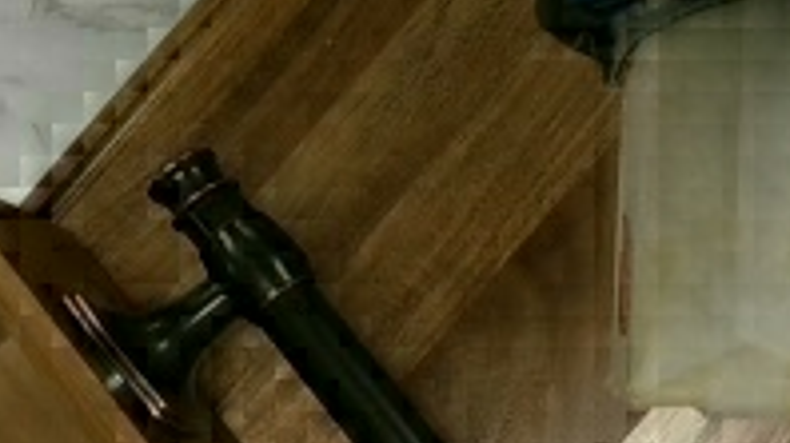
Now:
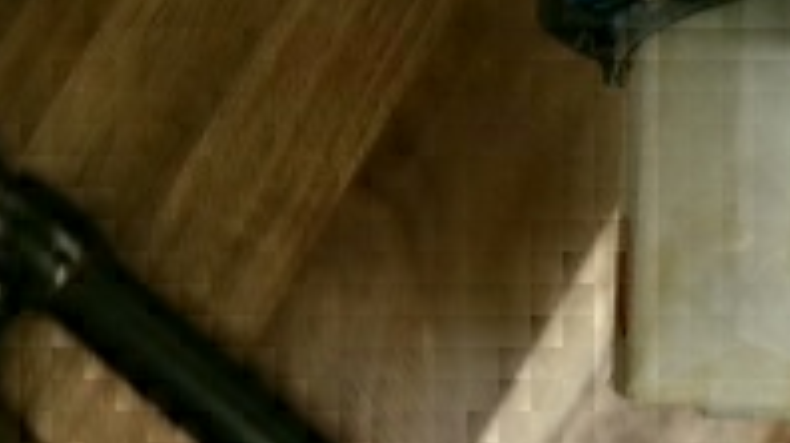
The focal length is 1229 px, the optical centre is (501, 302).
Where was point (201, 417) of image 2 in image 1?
[355, 417]
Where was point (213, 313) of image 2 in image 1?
[380, 345]
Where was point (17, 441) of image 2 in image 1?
[211, 419]
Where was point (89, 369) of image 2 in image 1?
[279, 369]
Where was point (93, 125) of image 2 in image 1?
[312, 181]
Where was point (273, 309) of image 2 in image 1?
[428, 351]
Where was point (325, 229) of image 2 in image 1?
[481, 293]
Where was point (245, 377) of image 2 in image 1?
[398, 397]
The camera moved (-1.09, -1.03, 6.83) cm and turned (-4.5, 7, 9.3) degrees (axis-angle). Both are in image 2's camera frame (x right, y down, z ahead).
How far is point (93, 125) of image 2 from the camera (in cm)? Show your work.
Match in image 1: (312, 181)
Lens distortion: small
Corrected for the turn = (312, 181) rotated by (4.5, -7, -9.3) degrees = (126, 124)
Shift in x = 126 - 93 = 33 px
Pixels from centre = 126 - 501 = -375 px
Depth = (focal length * move right - pixels from centre * move ahead) / shift = (1229 * (-1.09) - (-375) * 6.83) / 33 = (-1339.61 - (-2561.25)) / 33 = 1221.64 / 33 = 37.0 cm
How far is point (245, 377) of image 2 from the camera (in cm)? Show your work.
Match in image 1: (398, 397)
Lens distortion: small
Corrected for the turn = (398, 397) rotated by (4.5, -7, -9.3) degrees = (255, 329)
Shift in y = 329 - 377 = -48 px
Pixels from centre = 329 - 302 = 27 px
Depth = (focal length * move down - pixels from centre * move ahead) / shift = (1229 * (-1.03) - 27 * 6.83) / (-48) = (-1265.87 - 184.41) / (-48) = -1450.28 / (-48) = 30.2 cm
